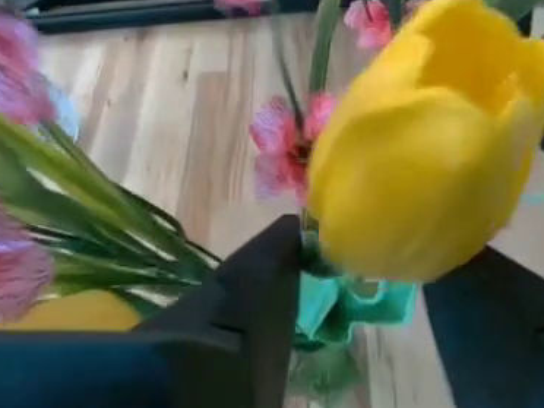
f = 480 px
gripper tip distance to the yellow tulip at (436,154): 4.7 centimetres
